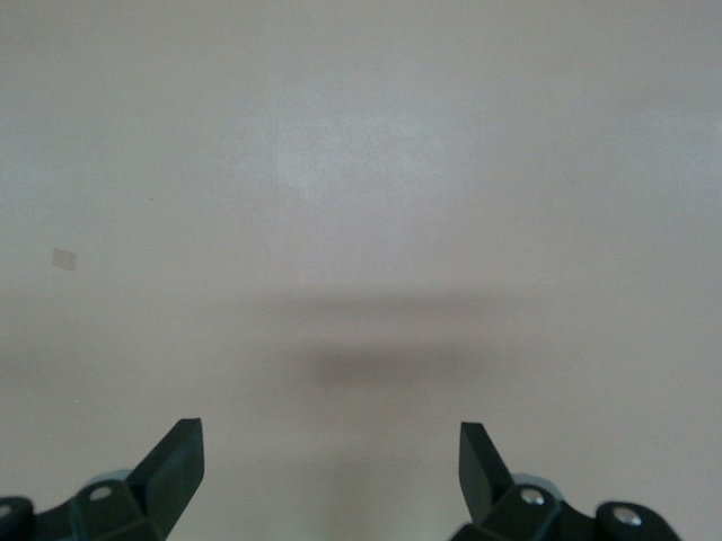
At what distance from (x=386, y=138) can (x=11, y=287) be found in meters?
0.524

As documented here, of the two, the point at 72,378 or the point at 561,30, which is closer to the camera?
the point at 561,30

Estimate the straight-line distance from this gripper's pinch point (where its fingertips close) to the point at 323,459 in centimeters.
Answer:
47.5

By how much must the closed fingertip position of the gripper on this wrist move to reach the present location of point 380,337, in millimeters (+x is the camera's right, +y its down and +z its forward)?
(33, 26, 410)

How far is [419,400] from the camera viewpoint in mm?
584

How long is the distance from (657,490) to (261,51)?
785 mm

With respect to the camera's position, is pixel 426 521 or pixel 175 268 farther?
pixel 426 521

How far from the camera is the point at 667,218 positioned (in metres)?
0.555

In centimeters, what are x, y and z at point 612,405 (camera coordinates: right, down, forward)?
(33.5, 18.0, 58.5)

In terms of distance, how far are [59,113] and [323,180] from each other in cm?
33.9

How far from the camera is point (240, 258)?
56.1 cm

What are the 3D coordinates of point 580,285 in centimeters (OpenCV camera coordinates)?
(28.2, 1.8, 56.5)

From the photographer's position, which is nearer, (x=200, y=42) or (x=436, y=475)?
(x=200, y=42)

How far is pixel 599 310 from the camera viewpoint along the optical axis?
569 millimetres

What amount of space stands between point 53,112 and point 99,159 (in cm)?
7.9

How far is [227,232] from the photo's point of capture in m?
0.557

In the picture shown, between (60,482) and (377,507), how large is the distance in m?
0.439

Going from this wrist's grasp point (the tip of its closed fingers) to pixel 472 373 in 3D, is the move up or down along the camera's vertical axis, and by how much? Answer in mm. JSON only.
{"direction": "down", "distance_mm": 75}

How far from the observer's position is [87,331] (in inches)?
22.54

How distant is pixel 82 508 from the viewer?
100mm

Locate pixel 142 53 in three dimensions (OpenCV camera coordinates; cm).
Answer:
(-27.1, -26.9, 53.0)

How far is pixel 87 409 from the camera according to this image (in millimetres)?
585

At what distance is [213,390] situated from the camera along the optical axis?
0.582 metres

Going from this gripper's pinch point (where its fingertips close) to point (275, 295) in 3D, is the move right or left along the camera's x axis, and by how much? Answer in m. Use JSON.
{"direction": "left", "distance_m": 0.103}

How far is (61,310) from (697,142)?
2.773ft
